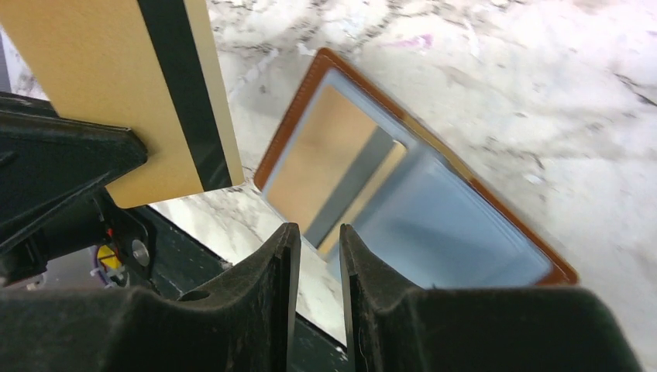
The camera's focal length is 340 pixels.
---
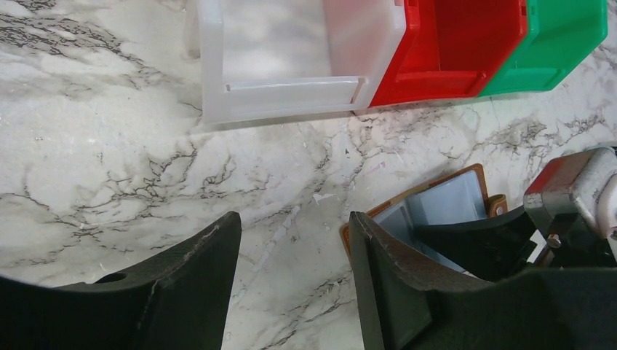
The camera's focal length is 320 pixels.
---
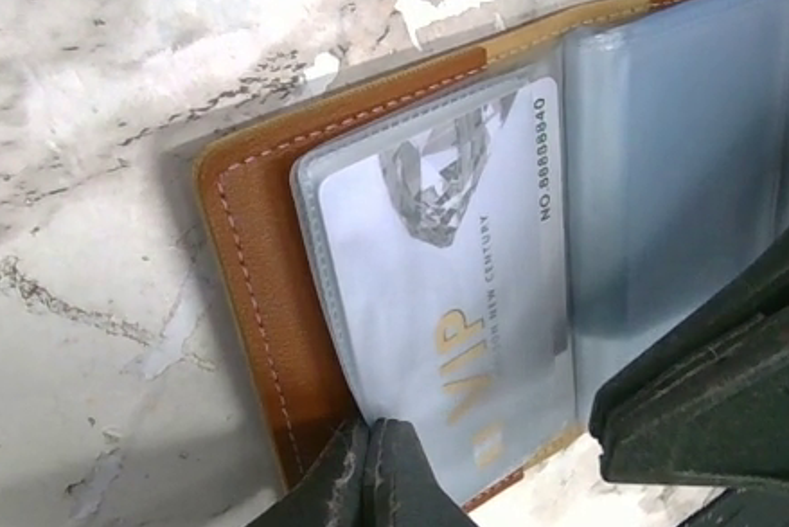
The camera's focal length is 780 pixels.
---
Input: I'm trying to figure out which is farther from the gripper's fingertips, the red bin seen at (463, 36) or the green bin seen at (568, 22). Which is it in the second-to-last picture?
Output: the green bin
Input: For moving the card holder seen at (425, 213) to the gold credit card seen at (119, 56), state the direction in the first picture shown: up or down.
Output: up
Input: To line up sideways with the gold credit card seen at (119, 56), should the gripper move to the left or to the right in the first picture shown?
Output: left
